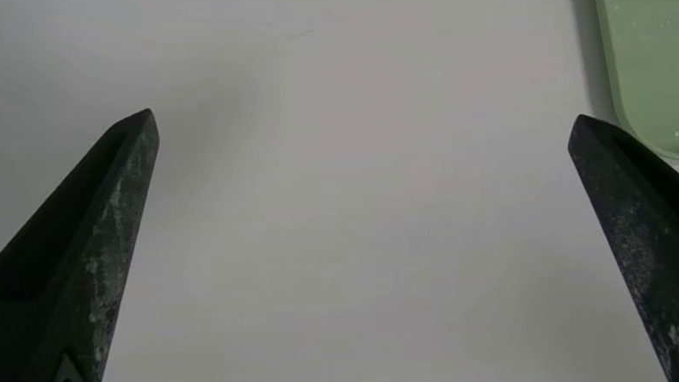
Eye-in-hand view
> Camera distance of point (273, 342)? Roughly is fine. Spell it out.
Twenty-eight centimetres
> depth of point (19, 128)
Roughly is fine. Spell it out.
Twenty-six centimetres
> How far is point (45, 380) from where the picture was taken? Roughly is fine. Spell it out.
Seven centimetres
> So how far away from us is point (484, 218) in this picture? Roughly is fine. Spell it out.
Twenty-eight centimetres
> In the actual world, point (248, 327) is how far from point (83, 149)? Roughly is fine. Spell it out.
Twelve centimetres
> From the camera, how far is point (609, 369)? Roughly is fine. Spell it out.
Twenty-nine centimetres
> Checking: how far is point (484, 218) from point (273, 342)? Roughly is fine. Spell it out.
Twelve centimetres
